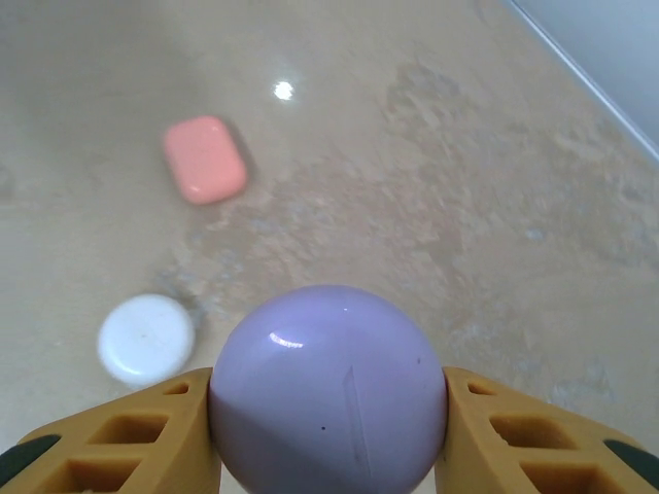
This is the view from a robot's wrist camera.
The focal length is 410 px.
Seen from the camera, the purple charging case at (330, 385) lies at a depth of 7 centimetres.
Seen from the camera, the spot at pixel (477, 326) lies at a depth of 28 centimetres.
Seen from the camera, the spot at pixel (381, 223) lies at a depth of 29 centimetres.
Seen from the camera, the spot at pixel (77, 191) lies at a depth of 26 centimetres.
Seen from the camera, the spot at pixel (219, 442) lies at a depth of 8 centimetres.
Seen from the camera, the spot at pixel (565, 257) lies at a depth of 31 centimetres.
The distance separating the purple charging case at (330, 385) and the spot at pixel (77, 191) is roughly 25 centimetres.
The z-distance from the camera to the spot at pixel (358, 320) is 8 centimetres.
